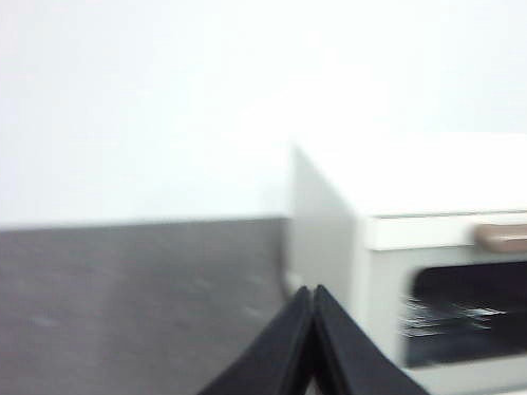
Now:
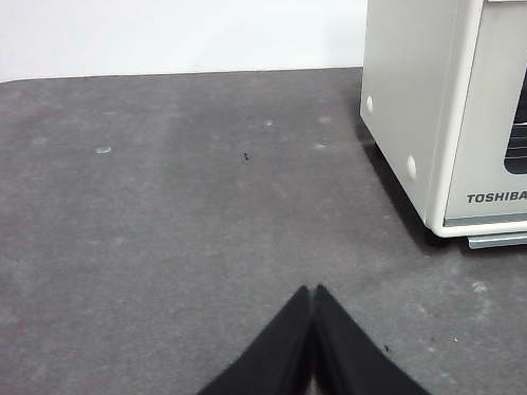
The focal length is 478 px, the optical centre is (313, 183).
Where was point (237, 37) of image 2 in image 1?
[175, 193]
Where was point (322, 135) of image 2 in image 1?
[252, 298]
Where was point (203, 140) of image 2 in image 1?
[138, 308]
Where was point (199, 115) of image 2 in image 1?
[135, 276]
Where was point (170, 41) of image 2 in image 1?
[111, 197]
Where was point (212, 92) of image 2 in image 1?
[149, 247]
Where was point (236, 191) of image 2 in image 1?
[168, 369]
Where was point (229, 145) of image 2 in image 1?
[164, 312]
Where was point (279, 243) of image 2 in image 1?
out of view
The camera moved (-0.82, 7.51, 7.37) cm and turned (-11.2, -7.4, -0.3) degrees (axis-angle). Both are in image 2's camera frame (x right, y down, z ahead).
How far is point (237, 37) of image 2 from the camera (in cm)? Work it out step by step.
Same point in image 1: (175, 193)
Lens distortion: small
Corrected for the turn = (175, 193) rotated by (11.2, 7.4, 0.3) degrees = (239, 99)
Disparity in y = 99 − 37 = 62 px
Pixels from centre = 99 − 183 = -84 px
Depth = (focal length × move down − pixels from centre × move ahead) ÷ disparity = (478 × 7.51 − (-84) × 7.37) ÷ 62 = (3589.78 − (-619.08)) ÷ 62 = 4208.86 ÷ 62 = 67.9 cm
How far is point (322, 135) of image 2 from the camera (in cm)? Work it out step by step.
Same point in image 1: (252, 298)
Lens distortion: small
Corrected for the turn = (252, 298) rotated by (11.2, 7.4, 0.3) degrees = (315, 202)
Disparity in y = 202 − 135 = 67 px
Pixels from centre = 202 − 183 = 19 px
Depth = (focal length × move down − pixels from centre × move ahead) ÷ disparity = (478 × 7.51 − 19 × 7.37) ÷ 67 = (3589.78 − 140.03) ÷ 67 = 3449.75 ÷ 67 = 51.5 cm
